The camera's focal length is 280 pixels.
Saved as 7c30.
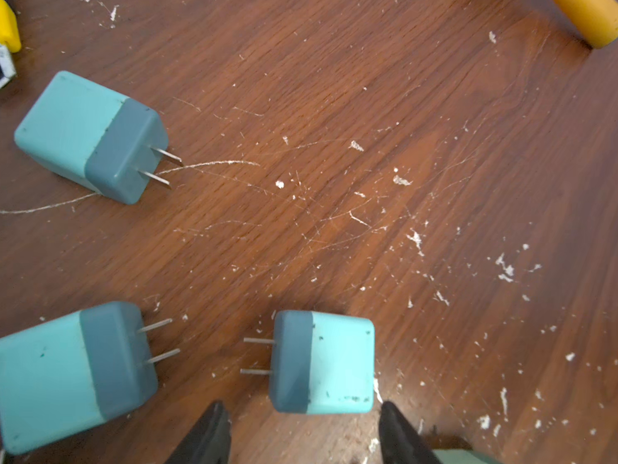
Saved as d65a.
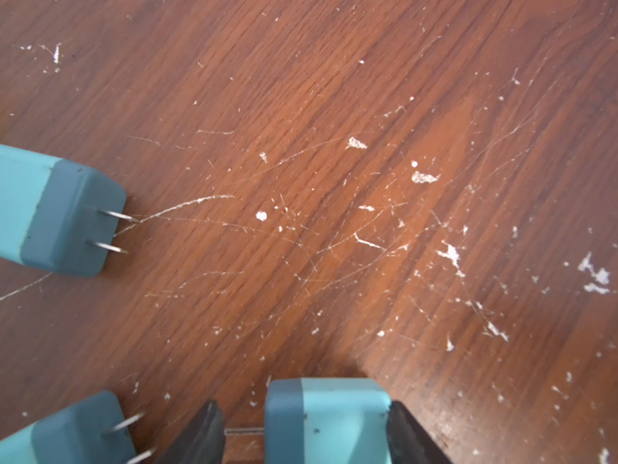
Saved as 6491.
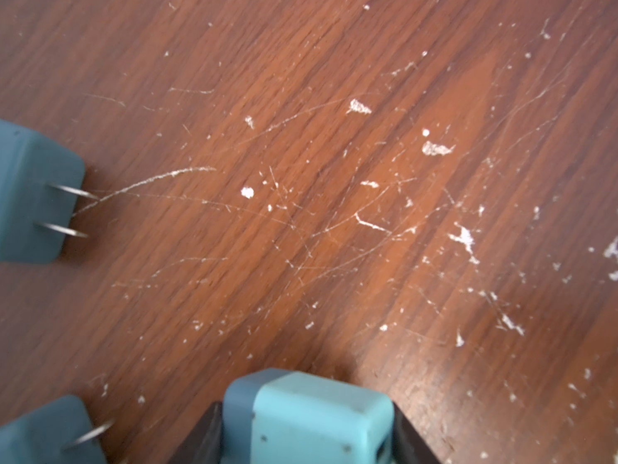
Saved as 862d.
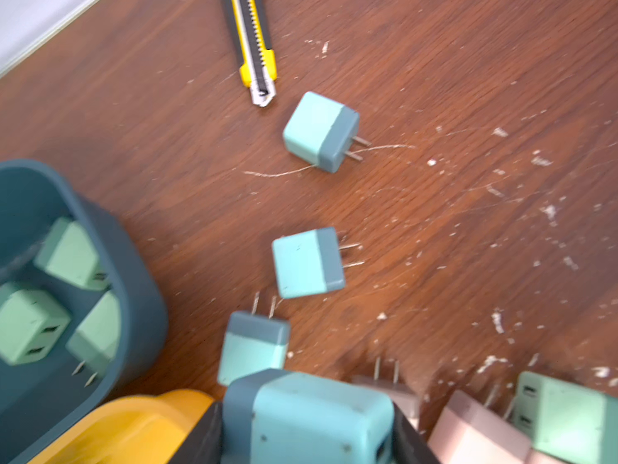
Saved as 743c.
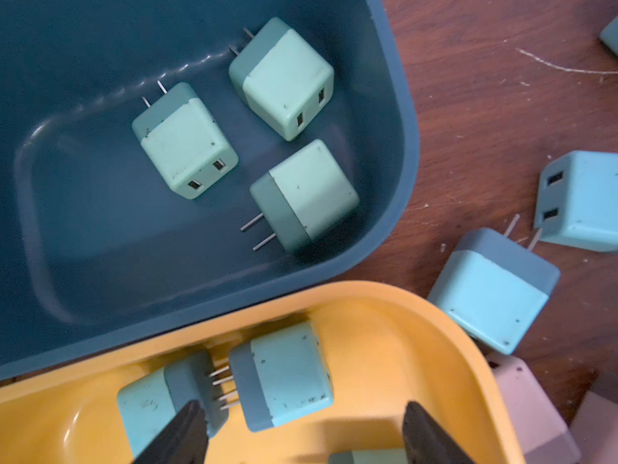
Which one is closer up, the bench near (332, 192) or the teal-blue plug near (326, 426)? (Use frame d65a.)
the teal-blue plug
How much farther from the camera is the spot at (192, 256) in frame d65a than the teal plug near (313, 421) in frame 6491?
6.2 cm
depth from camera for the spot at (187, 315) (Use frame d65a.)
12.0 cm
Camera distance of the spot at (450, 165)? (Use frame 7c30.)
20.0 cm
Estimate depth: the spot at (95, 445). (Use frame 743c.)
16.1 cm
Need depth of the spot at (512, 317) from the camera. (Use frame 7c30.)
18.3 cm
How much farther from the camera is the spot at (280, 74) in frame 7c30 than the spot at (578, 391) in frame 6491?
7.1 cm
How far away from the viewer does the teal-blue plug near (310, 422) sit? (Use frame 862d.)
6.1 cm
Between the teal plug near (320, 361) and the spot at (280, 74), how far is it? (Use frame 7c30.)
16.1 cm
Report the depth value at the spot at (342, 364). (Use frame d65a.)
11.9 cm
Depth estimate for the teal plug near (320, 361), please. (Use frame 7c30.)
11.8 cm
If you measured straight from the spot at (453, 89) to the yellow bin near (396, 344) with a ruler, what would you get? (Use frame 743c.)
14.7 cm
